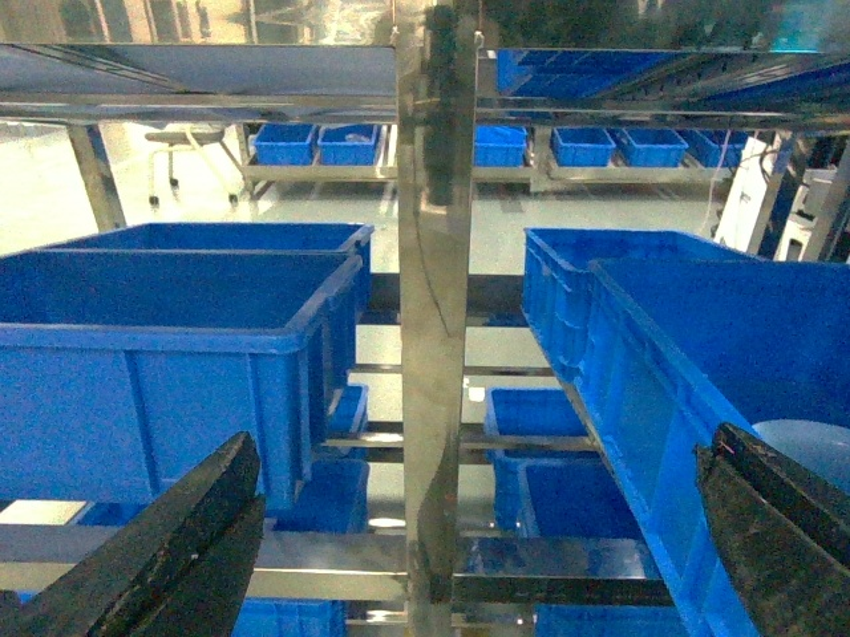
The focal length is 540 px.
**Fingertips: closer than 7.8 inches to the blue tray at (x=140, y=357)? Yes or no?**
No.

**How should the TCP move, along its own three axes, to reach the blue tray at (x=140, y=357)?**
Left 9.4 inches, then down 6.4 inches, then forward 10.9 inches.

